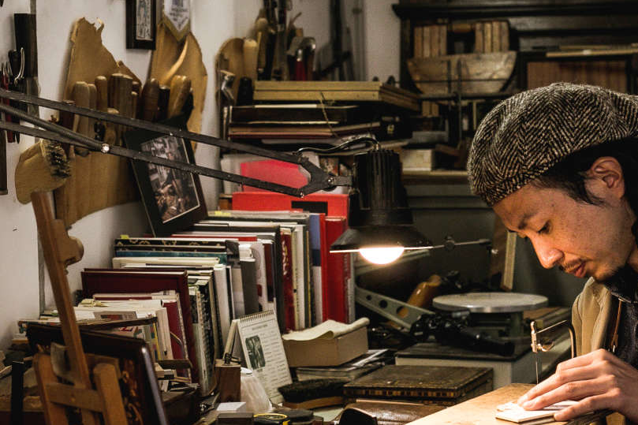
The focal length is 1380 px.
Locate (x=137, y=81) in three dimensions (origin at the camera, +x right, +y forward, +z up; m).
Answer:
(-0.57, 4.34, 0.41)

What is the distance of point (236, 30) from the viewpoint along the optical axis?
556 centimetres

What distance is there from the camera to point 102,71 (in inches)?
166

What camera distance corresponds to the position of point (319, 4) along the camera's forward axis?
279 inches

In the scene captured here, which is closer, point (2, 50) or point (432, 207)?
point (2, 50)

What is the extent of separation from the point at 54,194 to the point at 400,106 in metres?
2.34

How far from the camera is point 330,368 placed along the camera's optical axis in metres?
4.25

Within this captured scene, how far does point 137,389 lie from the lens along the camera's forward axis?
231 centimetres

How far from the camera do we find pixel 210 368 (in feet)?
13.0

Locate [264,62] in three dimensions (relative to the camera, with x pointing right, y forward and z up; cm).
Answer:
(-23, 589, 64)

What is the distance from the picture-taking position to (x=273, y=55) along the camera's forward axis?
6041 mm

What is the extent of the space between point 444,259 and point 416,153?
0.82 m

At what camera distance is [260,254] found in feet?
14.2

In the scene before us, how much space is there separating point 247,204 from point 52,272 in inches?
104

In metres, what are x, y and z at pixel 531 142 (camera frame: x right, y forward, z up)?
(0.43, 2.78, 0.14)

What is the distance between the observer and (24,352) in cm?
353

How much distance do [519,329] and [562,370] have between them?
6.14 feet

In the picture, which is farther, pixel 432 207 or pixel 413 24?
pixel 413 24

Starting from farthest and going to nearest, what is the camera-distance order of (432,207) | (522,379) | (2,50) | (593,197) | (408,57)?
(408,57) > (432,207) > (522,379) > (2,50) > (593,197)

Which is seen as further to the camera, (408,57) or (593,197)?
(408,57)

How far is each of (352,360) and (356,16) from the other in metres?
3.72

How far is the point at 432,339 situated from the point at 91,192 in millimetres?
1275

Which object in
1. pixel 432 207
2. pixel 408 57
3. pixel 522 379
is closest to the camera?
pixel 522 379
